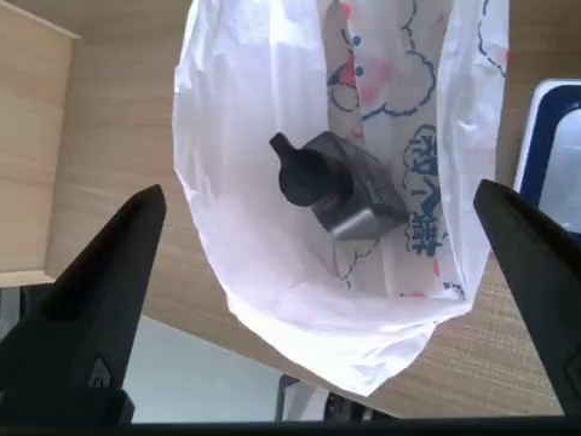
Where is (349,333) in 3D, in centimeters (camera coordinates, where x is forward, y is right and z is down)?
(24.2, 3.6, 7.1)

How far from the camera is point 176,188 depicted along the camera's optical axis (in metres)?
0.420

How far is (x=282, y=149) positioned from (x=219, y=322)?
223mm

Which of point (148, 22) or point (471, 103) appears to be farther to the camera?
point (148, 22)

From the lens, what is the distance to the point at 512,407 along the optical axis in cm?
26.7

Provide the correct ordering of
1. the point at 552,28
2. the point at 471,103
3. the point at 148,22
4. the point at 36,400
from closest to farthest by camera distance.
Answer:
the point at 36,400 → the point at 471,103 → the point at 552,28 → the point at 148,22

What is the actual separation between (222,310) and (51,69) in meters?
0.387

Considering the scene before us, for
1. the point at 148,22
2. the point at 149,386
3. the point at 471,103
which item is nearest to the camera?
the point at 471,103

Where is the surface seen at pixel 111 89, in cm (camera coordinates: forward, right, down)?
(48.2, -21.9, -15.9)

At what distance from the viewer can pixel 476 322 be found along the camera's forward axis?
0.923 ft

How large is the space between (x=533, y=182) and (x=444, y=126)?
0.057m

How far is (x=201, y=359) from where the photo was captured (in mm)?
1252

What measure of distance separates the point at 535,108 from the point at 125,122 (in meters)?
0.416

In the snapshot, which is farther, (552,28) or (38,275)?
(38,275)

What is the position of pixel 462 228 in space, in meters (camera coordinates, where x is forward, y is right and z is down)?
(0.218, 0.095, 0.006)

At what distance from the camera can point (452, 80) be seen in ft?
0.735

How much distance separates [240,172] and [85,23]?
0.355 metres

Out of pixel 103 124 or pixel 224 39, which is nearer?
pixel 224 39

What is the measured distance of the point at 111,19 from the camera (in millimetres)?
494

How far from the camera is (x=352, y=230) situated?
0.794 feet

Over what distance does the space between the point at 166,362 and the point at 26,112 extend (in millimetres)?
1033

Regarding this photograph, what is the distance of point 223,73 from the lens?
0.325m

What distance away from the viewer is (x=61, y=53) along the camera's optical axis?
50.6 centimetres
